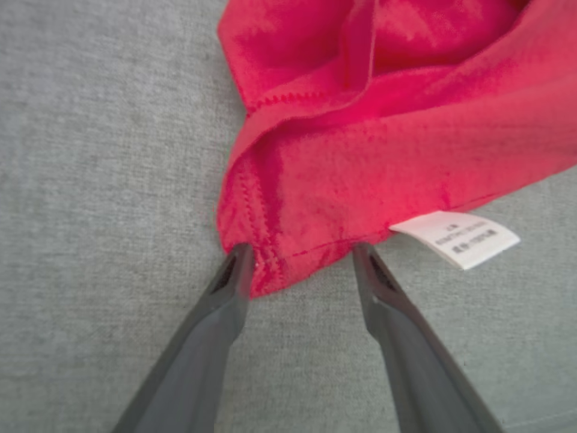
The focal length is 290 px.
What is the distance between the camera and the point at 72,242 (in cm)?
8.6

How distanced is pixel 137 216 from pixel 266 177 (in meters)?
0.042

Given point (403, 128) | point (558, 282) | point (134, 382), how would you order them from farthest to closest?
point (558, 282) → point (403, 128) → point (134, 382)

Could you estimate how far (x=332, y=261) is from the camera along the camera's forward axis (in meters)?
0.106

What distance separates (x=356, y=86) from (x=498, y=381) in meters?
0.137

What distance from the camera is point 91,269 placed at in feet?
0.284

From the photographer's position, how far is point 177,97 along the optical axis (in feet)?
0.330

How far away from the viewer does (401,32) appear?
104mm

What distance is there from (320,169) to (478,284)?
0.086 meters

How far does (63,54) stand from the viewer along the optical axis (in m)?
0.094

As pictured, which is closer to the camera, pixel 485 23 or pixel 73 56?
pixel 73 56

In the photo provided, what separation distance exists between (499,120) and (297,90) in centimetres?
8.5

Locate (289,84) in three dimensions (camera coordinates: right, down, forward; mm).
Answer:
(0, -45, 102)

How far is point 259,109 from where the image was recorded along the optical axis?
10.1 centimetres

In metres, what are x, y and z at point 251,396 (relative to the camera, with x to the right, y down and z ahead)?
(-0.012, 0.059, 0.095)

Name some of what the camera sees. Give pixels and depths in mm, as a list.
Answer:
- care label (457, 237): 90 mm

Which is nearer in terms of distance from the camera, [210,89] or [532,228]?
[210,89]

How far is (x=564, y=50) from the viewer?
138 mm
